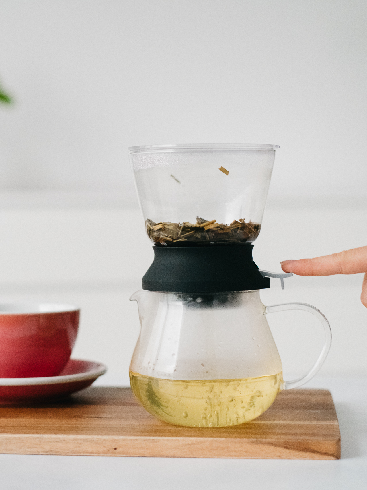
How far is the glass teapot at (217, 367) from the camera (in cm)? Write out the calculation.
Endpoints: (131, 358), (325, 358)
Real span ≈ 19.3 cm
Apparent span = 325 - 131 = 194 px
Focal length ≈ 610 px
Depth = focal length · real span / apparent span = 610 · 19.3 / 194 = 60.7 cm
